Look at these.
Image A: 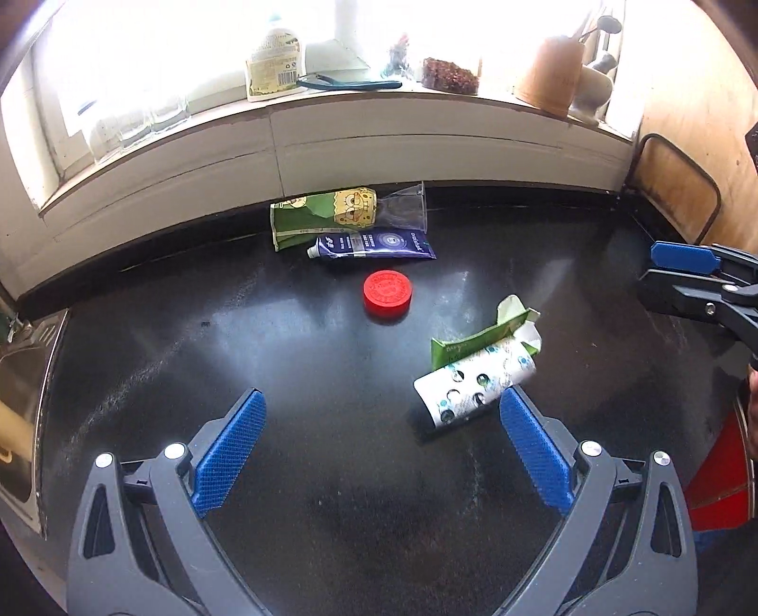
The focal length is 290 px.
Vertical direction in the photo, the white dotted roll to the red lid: up.
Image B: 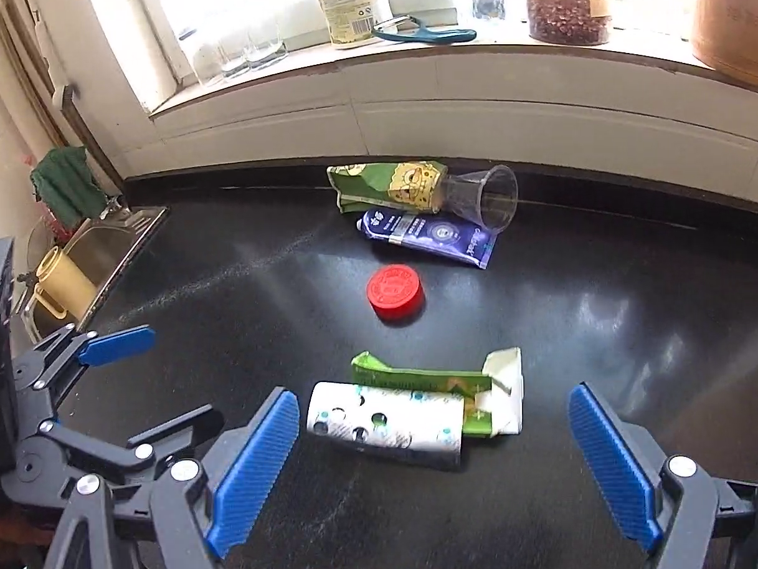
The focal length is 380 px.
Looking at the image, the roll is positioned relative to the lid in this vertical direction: down.
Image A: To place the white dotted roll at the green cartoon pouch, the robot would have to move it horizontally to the left in the image.
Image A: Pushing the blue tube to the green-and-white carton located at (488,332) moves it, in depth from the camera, closer
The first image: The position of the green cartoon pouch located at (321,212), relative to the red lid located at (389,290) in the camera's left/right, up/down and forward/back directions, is 76 mm to the left, 93 mm up and 29 mm forward.
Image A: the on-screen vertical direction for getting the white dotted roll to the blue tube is up
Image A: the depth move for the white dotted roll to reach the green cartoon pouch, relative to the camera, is farther
